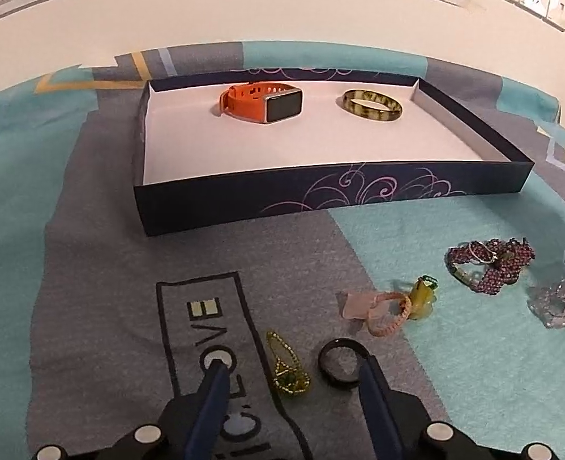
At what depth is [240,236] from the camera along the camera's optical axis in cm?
18.4

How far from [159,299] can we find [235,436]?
2.79 inches

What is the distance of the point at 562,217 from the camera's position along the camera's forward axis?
9.29 inches

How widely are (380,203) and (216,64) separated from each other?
0.26 metres

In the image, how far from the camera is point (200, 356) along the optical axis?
0.424 feet

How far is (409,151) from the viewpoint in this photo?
10.69 inches

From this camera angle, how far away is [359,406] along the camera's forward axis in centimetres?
11.8

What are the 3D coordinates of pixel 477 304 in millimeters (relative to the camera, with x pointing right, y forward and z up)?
(103, 159, -36)

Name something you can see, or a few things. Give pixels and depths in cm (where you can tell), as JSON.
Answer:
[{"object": "green-and-gold brooch", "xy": [287, 371], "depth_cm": 12.6}, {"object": "yellow-green charm", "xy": [424, 298], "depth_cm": 14.7}, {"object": "orange watch", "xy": [262, 101], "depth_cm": 26.7}, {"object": "pink bracelet", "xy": [386, 312]}, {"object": "dark shallow box", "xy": [335, 193], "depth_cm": 19.9}, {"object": "black ring", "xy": [341, 358]}]

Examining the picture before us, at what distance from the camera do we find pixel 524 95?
0.48m

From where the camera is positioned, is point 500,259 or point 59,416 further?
point 500,259

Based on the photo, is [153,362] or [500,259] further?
[500,259]

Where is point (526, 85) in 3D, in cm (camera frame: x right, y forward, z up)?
(43.6, 48.4, 28.3)

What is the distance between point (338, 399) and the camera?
0.394 feet

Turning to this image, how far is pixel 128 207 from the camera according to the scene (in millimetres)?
193

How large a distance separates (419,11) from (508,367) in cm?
45.1

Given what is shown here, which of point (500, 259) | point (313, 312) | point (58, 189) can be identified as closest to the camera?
point (313, 312)

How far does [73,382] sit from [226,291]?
80 mm
